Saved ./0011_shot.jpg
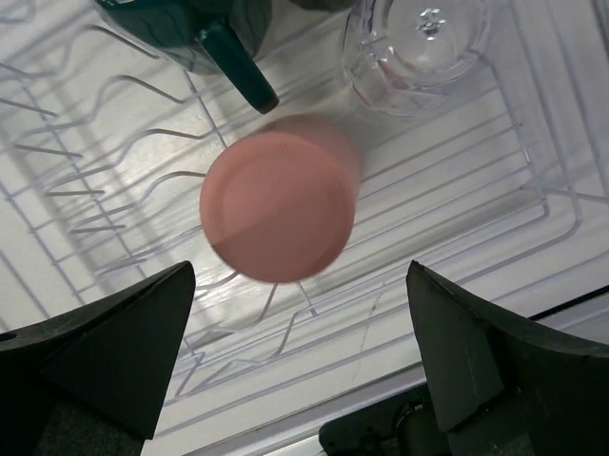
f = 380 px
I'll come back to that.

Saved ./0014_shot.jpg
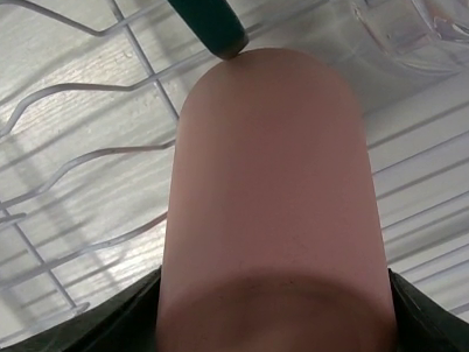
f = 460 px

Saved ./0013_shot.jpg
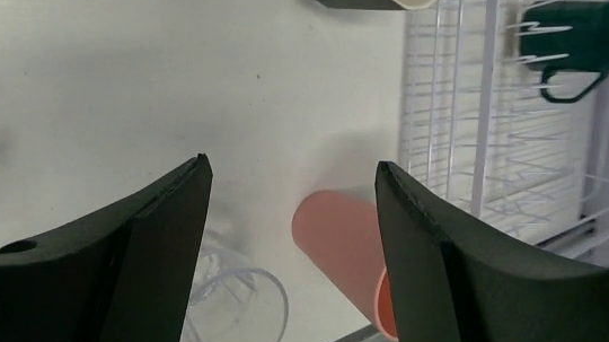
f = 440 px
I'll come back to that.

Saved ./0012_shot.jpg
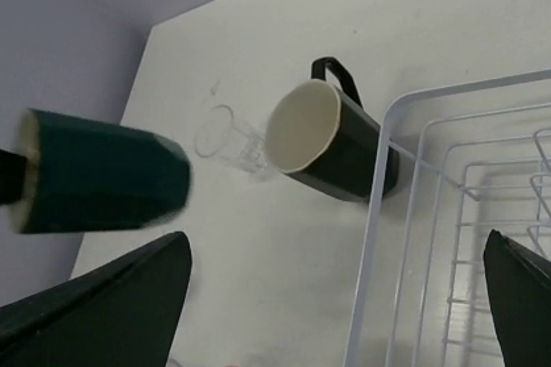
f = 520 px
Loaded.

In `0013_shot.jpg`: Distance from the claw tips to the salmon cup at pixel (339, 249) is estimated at 207 mm.
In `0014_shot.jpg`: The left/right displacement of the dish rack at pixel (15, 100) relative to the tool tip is 145 mm to the left.
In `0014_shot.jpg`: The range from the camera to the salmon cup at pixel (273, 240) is 106 mm.
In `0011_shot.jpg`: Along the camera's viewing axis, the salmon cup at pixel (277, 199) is 141 mm out.
